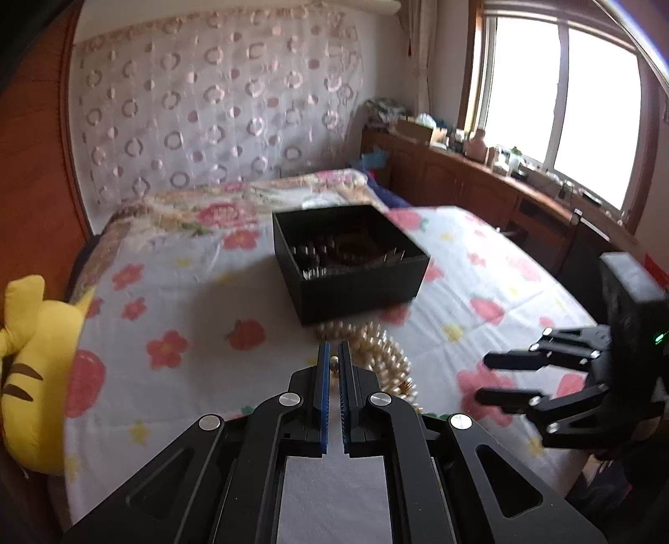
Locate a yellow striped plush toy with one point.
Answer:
(29, 368)

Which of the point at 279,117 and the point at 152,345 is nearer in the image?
the point at 152,345

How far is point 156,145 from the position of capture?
1.340 m

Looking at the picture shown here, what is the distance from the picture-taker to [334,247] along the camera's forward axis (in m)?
0.321

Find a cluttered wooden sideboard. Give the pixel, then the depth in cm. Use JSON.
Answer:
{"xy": [481, 184], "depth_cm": 123.8}

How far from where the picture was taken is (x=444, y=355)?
216 mm

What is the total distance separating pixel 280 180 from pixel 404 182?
3.217 ft

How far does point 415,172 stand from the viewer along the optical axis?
65.76 inches

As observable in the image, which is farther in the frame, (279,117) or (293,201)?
(279,117)

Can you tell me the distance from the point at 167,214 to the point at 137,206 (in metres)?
0.214

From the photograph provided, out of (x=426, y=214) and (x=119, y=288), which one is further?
(x=426, y=214)

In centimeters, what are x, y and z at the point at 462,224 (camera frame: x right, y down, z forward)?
(24.7, -11.7, 44.5)

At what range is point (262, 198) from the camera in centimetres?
111.9

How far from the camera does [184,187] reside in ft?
5.450

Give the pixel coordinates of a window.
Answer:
(560, 101)

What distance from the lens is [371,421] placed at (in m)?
0.072

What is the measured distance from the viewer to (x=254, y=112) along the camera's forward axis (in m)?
1.564

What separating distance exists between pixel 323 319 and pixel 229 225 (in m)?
0.819

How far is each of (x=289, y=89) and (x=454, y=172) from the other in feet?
4.477

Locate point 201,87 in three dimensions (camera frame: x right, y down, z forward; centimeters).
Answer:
(-94.4, -139.9, 123.7)
